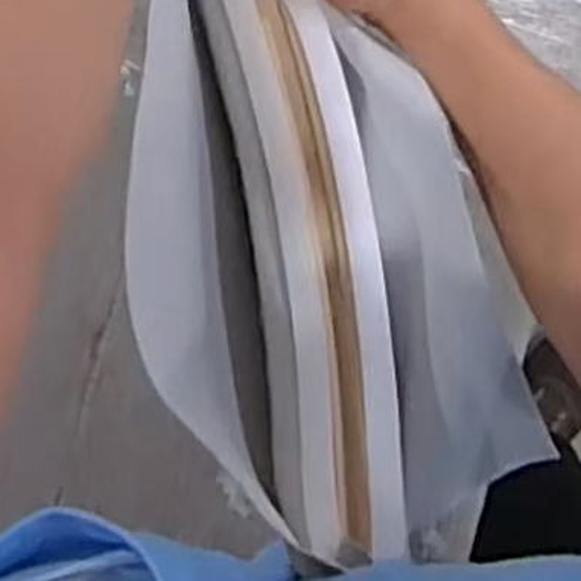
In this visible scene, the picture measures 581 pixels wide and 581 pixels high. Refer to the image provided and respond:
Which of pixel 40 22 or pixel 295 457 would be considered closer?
pixel 40 22

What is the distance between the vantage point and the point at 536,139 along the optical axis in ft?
1.589

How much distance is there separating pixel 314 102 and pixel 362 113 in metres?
0.025

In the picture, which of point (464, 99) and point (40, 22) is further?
point (464, 99)

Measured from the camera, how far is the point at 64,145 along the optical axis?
42.7 cm

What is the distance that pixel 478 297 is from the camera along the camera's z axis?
1.727ft

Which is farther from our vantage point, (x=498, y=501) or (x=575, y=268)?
(x=498, y=501)

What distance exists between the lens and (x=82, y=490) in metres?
0.732

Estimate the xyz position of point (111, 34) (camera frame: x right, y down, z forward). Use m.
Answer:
(-0.076, -0.108, 0.448)

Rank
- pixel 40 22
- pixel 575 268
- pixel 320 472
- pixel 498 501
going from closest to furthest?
pixel 40 22, pixel 575 268, pixel 320 472, pixel 498 501

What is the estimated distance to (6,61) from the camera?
0.404 meters

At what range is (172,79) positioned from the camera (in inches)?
20.56

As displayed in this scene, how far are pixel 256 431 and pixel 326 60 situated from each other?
0.191 metres

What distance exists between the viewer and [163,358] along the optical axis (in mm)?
505

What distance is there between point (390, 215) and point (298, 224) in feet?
0.157

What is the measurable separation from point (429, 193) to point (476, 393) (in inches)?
3.91

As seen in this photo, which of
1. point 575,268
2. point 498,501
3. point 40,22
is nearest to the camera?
point 40,22

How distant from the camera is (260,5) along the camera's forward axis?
1.727 feet

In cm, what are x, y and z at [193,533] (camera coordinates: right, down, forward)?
(-6.3, 15.7, 73.4)

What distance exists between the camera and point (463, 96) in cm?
50.2

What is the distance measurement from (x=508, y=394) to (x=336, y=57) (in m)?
0.184

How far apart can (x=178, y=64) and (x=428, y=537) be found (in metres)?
0.359

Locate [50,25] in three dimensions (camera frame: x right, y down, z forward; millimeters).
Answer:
(-96, -106, 424)
